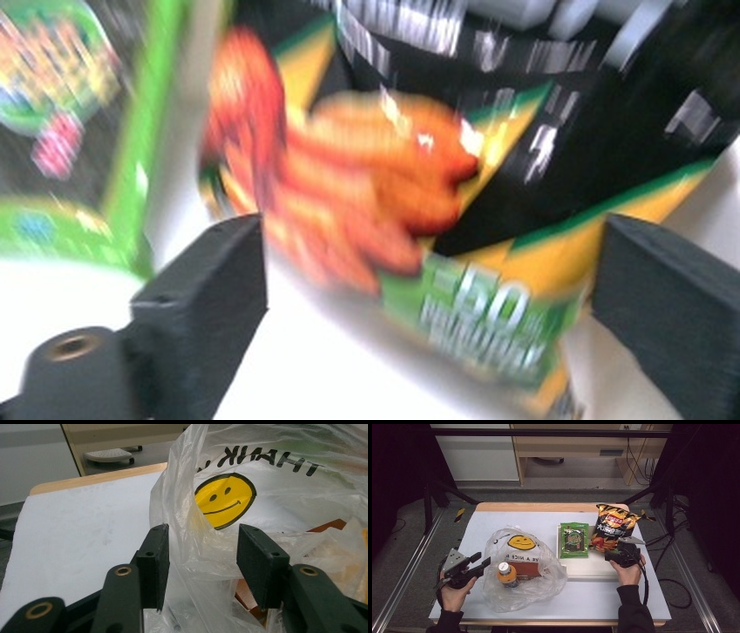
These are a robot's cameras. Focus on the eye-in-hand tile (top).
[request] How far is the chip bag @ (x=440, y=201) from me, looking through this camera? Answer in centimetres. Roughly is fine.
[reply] 10
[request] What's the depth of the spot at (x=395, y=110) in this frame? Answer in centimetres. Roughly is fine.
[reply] 9
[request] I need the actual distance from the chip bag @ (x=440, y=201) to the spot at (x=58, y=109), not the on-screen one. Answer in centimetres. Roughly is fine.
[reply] 15
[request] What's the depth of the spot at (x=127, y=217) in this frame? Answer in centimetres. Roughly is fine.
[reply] 15
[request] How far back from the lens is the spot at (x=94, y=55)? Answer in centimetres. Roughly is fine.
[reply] 16
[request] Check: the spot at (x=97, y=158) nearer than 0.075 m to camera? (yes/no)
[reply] No
